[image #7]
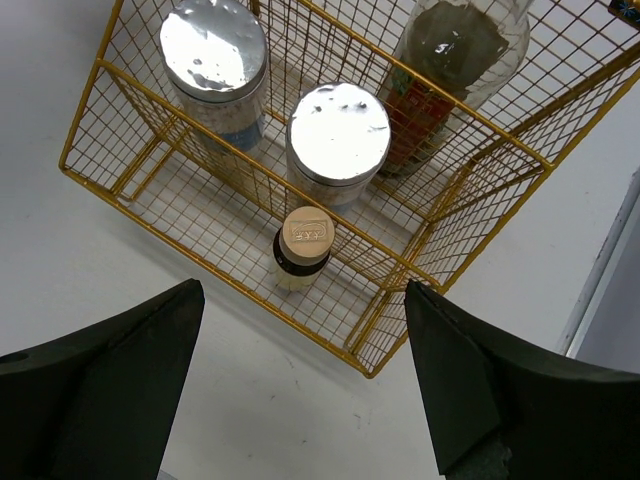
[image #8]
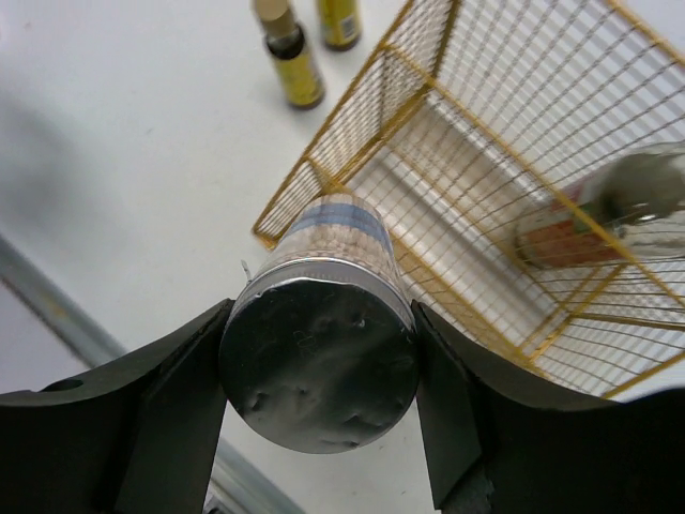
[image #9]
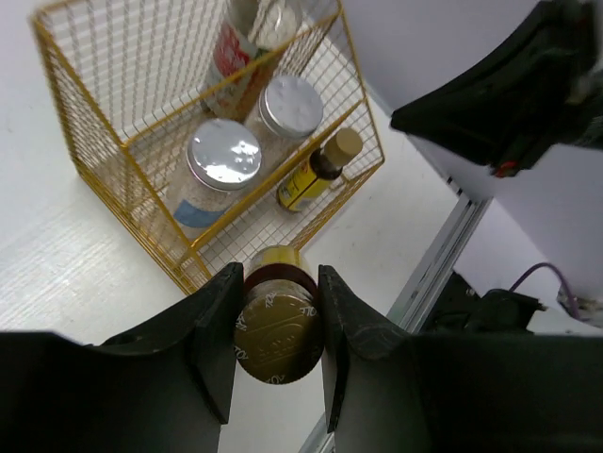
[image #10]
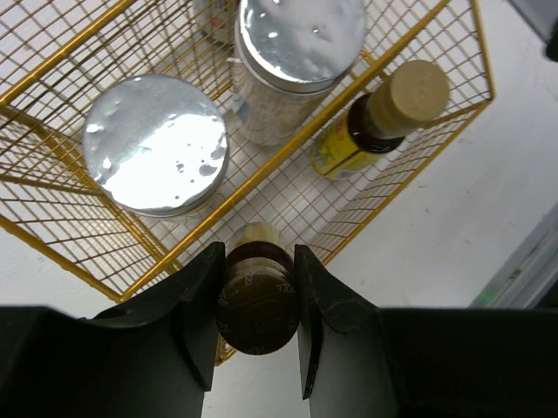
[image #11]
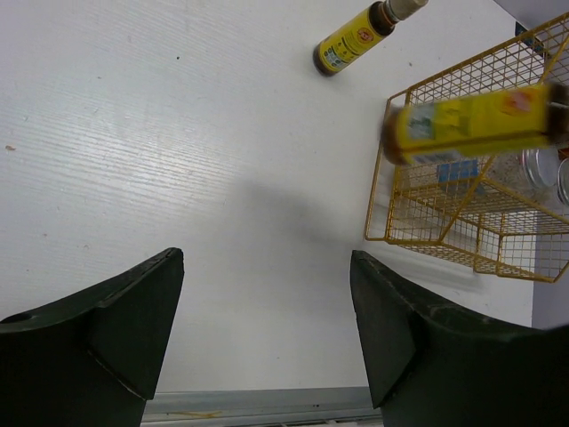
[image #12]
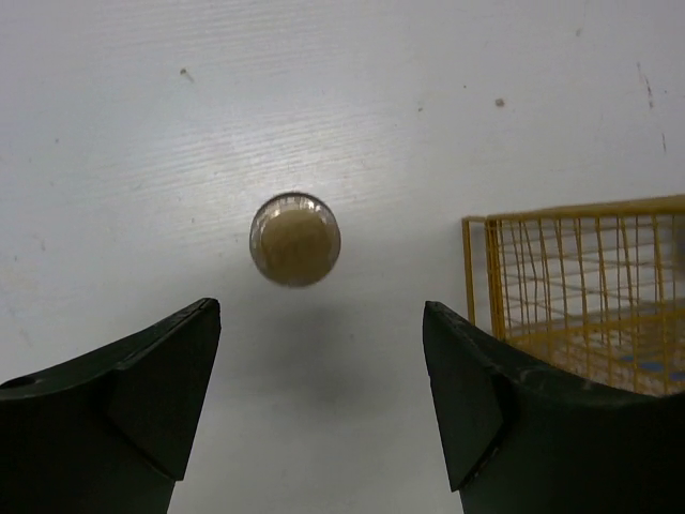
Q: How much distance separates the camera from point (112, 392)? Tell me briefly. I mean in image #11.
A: Point (112, 392) sits about 8.7 centimeters away.
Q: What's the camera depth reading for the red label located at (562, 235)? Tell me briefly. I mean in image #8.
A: 28.8 centimeters.
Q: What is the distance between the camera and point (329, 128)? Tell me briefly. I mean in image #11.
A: Estimated at 45.9 centimeters.
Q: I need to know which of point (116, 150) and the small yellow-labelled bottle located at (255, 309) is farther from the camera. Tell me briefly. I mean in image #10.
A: Point (116, 150) sits farther back.
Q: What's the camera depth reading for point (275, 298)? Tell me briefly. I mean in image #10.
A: Looks like 11.0 centimeters.
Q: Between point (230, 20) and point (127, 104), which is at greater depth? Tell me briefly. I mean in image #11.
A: I'd go with point (230, 20).
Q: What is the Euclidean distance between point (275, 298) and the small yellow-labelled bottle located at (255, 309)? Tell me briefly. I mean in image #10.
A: Looks like 0.7 centimeters.
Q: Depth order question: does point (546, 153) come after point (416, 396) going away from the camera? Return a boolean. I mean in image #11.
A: true
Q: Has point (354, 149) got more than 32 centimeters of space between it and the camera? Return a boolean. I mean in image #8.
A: true
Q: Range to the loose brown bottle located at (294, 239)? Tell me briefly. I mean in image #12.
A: 12.5 centimeters or so.
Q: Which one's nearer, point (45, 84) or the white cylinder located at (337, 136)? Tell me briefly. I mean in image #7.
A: The nearer one is the white cylinder located at (337, 136).
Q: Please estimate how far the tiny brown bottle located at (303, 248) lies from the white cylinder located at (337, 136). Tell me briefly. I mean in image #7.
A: Roughly 6.5 centimeters in a straight line.
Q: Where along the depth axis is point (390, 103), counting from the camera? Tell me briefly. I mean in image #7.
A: Somewhere near 24.7 centimeters.
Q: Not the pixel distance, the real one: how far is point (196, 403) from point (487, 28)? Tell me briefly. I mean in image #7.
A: It comes to 36.6 centimeters.
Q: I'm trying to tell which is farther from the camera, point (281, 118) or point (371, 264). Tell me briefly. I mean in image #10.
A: Point (371, 264) is farther.
